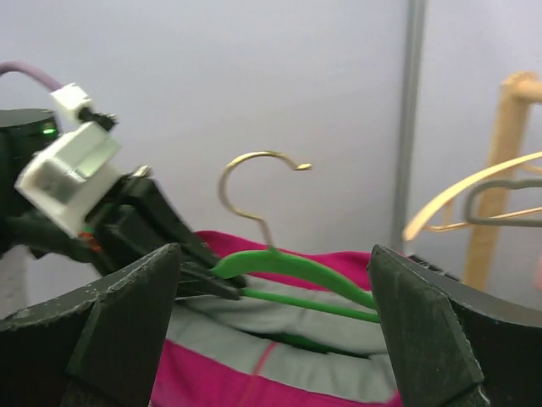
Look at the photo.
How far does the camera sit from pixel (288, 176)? 77.8 cm, roughly.
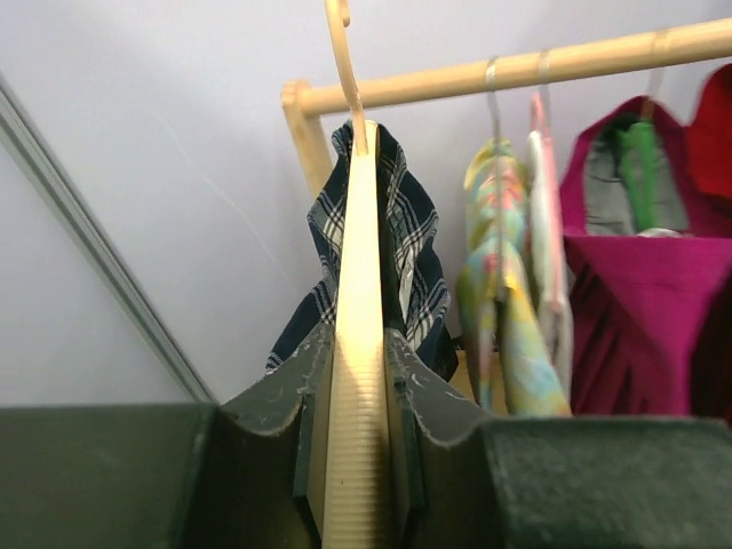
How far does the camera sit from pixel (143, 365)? 68.5 cm, roughly.
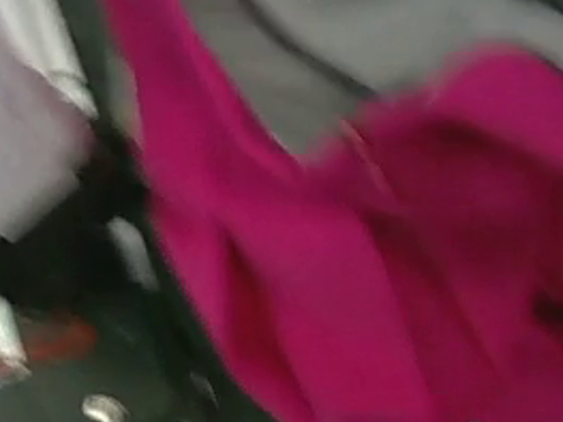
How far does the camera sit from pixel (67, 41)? 52.0 cm, roughly.
